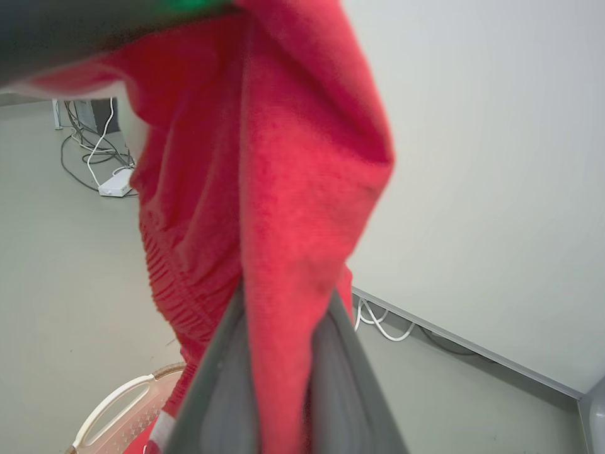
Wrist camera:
The spot at (x=484, y=420) or the spot at (x=598, y=310): which one is farther away from the camera? Reply in plain English. -> The farther one is the spot at (x=484, y=420).
In three-dimensional space, how far apart are the spot at (x=532, y=38) and the spot at (x=484, y=420)? Round it. Reply in plain English. -> 65 cm
The spot at (x=600, y=98) — depth? Round it. Reply in plain English. -> Maybe 40 cm.
Give me the depth of the spot at (x=532, y=38). Round it. Reply in plain English. -> It's 41 cm away.
how far away is the spot at (x=110, y=142) from the camera in this shot
Round it. Reply in plain English. -> Close to 148 cm.
